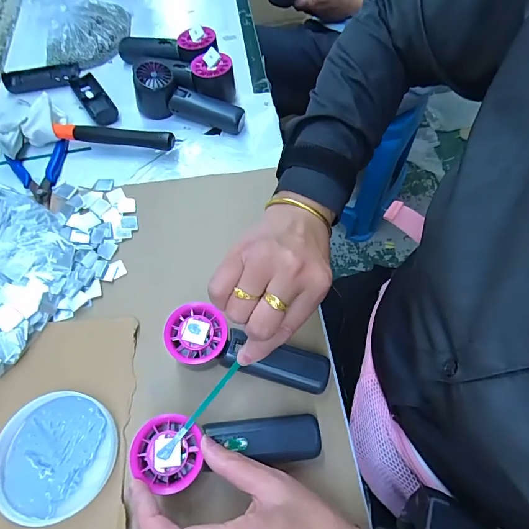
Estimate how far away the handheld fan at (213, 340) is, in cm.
34.8
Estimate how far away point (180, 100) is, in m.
0.47
